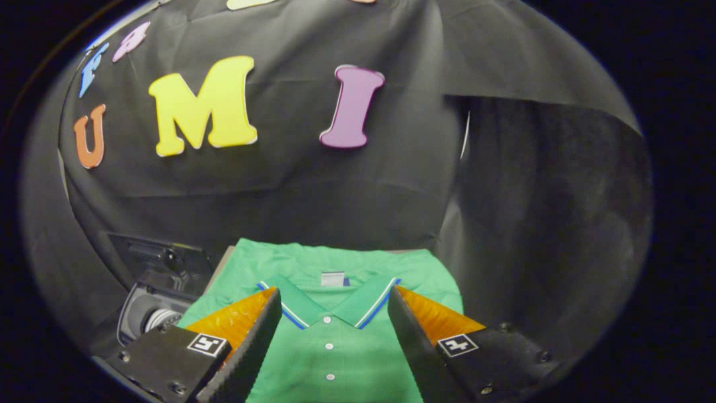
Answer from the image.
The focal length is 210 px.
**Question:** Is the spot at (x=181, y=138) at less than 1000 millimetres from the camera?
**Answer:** yes

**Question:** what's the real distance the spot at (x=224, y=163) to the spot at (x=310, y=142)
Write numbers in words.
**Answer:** two hundred seventy-three millimetres

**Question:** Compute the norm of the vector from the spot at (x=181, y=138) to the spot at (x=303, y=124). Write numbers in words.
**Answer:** three hundred eighty-nine millimetres

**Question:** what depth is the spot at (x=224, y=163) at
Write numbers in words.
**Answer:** five hundred forty-seven millimetres

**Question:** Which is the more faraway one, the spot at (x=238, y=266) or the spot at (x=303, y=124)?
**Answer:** the spot at (x=303, y=124)

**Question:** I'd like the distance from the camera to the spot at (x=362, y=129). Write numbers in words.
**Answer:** six hundred millimetres

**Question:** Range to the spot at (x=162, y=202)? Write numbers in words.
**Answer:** five hundred thirty-nine millimetres

